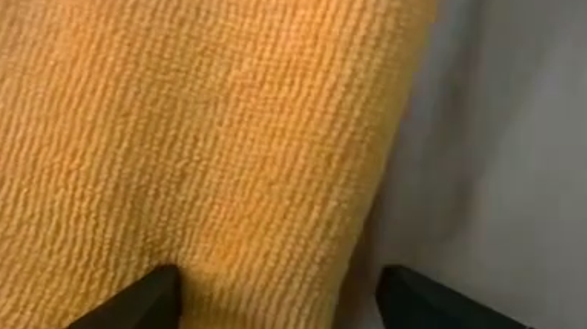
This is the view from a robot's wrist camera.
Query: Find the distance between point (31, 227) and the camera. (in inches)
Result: The camera is 3.7 in from point (31, 227).
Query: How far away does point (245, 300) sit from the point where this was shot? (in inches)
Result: Looks like 3.6 in.
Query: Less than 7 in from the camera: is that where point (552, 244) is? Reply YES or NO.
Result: YES
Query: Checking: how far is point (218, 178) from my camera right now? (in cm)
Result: About 9.6 cm.
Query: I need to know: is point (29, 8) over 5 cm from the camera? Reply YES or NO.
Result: YES
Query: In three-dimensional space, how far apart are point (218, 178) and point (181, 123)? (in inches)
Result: It's about 0.5 in.
